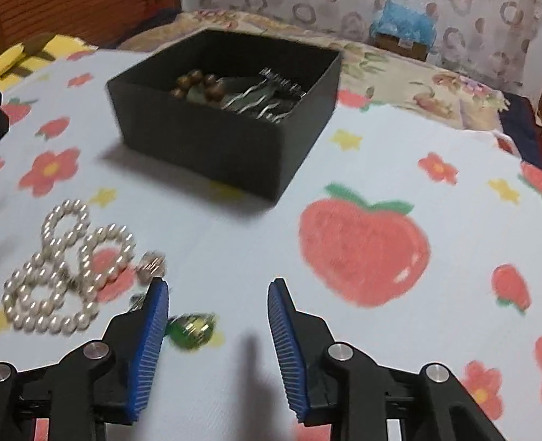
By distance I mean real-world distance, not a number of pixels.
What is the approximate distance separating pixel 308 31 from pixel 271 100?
47.60 inches

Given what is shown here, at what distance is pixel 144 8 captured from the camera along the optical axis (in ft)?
3.486

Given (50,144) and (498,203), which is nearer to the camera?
(498,203)

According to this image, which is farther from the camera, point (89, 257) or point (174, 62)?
point (174, 62)

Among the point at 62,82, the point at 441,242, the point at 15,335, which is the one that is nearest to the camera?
the point at 15,335

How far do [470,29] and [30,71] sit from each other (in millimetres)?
2072

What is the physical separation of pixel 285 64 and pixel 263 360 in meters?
0.224

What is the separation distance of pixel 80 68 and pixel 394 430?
0.472 meters

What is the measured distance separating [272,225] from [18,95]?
36.7cm

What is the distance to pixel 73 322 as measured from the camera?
13.6 centimetres

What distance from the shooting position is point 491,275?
6.73 inches

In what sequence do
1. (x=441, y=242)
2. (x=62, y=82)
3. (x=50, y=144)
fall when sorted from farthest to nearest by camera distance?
1. (x=62, y=82)
2. (x=50, y=144)
3. (x=441, y=242)

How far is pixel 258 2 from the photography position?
182.6 centimetres

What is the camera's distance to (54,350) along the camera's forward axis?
127 mm

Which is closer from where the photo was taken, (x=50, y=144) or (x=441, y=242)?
(x=441, y=242)

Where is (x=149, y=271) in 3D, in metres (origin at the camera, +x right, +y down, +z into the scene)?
(-0.059, 0.026, 0.155)

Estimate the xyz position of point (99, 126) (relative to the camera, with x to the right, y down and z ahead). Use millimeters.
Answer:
(-146, -82, 250)

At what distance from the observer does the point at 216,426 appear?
4.59 inches

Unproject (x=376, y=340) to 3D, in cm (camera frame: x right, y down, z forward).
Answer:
(5.2, 5.7, 14.6)

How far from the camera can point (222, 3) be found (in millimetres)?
1902

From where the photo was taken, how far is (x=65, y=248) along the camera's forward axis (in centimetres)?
16.6

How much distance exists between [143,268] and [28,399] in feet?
0.335

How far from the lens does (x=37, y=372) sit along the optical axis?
65 millimetres
